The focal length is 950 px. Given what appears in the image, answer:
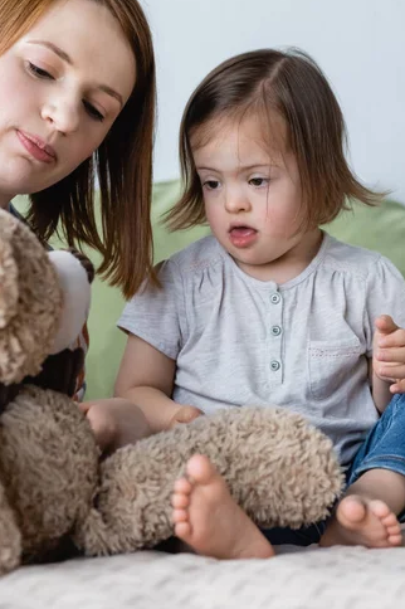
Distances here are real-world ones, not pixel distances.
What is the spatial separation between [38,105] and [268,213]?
317mm

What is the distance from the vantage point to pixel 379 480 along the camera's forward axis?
0.94 metres

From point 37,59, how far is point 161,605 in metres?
0.64

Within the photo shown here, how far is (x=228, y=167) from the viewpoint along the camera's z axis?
1170 millimetres

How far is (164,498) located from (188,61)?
163 cm

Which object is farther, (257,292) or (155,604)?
(257,292)

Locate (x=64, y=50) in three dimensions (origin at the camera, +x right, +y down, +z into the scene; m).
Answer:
(-0.15, -0.27, 1.03)

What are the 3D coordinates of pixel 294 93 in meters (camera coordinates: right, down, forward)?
(0.12, -0.27, 1.22)

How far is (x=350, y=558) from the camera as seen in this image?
720mm

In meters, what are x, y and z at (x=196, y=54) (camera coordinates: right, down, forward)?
(-0.01, -0.57, 2.17)

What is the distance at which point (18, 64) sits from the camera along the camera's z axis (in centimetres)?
103

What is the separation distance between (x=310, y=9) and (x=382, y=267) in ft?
3.08

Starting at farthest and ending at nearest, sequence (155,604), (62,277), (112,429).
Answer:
(112,429)
(62,277)
(155,604)

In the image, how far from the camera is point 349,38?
6.56ft

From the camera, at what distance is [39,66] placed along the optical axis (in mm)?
1018

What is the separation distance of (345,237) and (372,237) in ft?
0.17

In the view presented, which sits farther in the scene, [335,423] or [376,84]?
[376,84]

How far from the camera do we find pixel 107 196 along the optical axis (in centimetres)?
127

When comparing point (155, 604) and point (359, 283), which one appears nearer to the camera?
point (155, 604)

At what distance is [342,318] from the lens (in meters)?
1.22

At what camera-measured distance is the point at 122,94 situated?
1.10 m

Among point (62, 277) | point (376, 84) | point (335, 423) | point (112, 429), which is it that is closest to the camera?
point (62, 277)

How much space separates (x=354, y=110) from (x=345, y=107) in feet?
0.07
